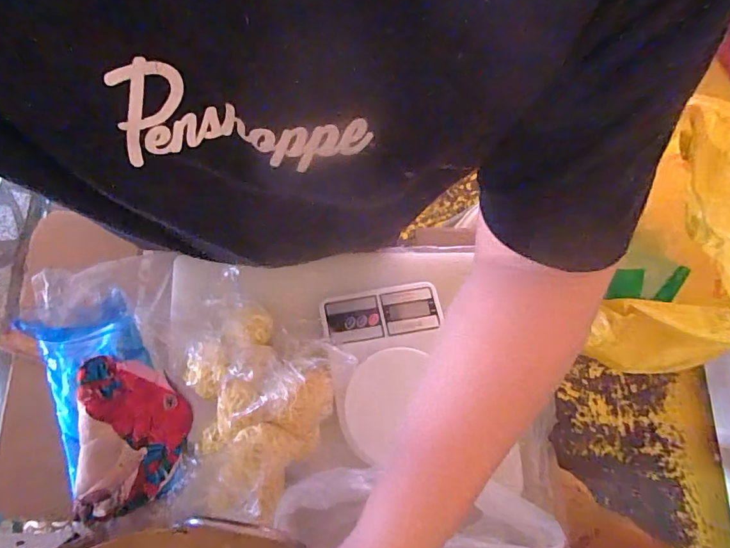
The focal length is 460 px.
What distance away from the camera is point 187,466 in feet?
1.731

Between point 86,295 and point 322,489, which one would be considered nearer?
point 322,489

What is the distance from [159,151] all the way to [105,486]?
454mm

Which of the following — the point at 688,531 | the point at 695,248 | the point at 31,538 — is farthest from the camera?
the point at 688,531

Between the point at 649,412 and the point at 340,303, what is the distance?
1263 millimetres

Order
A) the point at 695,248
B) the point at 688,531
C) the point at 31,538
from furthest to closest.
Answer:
the point at 688,531 > the point at 695,248 > the point at 31,538

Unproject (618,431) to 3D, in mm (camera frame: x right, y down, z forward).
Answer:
(730, 457, 1457)

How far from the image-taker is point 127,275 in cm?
59.1

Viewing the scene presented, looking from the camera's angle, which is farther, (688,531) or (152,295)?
(688,531)

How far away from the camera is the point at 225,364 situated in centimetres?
50.8

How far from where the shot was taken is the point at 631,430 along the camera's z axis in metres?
1.457

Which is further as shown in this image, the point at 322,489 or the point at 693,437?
the point at 693,437

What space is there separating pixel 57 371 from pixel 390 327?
1.340 feet

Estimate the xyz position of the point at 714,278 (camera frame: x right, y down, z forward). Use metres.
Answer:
(0.381, 0.005, 0.559)

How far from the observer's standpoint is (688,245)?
0.588 metres

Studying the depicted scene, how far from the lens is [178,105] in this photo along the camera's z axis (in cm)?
23.7

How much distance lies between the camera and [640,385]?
145.4cm

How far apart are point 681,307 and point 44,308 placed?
76.6 centimetres

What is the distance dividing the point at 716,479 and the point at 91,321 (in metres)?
1.594

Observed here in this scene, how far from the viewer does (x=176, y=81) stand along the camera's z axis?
0.749 ft

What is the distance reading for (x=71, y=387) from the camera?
0.526 metres

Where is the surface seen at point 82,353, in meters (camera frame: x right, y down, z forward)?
(-0.337, 0.095, 0.519)

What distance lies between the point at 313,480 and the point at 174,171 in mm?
367
